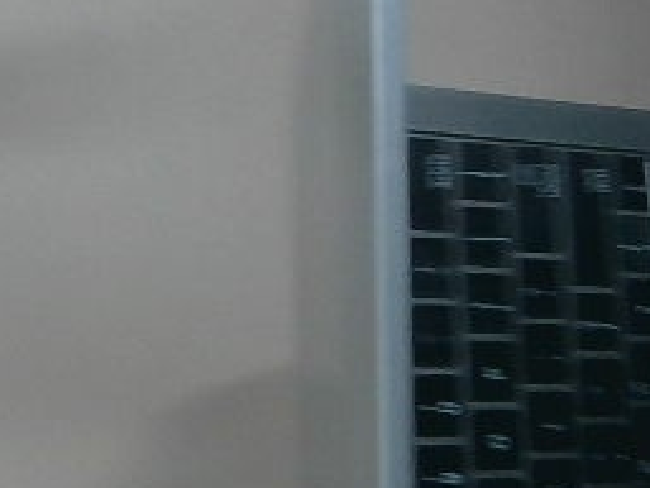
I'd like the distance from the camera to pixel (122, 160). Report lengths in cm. Somewhere near 45.2 cm.
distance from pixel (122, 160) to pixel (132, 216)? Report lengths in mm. 23 mm or so.
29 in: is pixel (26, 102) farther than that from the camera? No
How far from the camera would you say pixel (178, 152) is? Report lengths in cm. Approximately 45.3 cm.
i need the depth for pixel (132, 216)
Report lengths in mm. Pixel (132, 216) sits about 447 mm away.
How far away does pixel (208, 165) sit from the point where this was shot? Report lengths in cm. 45.2 cm from the camera.
